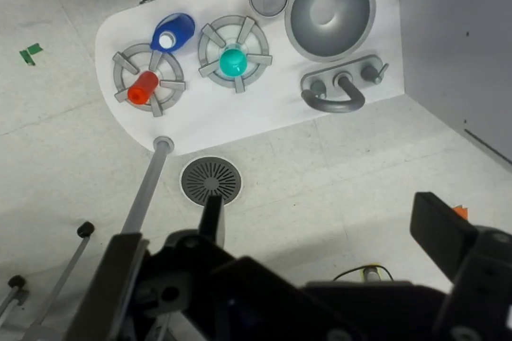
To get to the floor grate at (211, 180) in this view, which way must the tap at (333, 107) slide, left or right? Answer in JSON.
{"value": "left"}
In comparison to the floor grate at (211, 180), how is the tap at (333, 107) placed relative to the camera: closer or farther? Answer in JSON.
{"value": "closer"}
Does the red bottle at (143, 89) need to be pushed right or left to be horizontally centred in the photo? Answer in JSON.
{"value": "right"}
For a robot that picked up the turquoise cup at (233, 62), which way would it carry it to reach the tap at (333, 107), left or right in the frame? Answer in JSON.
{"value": "right"}
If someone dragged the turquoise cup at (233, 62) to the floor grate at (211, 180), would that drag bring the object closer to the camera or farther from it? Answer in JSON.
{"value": "farther"}
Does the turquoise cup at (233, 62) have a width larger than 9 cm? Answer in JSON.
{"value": false}
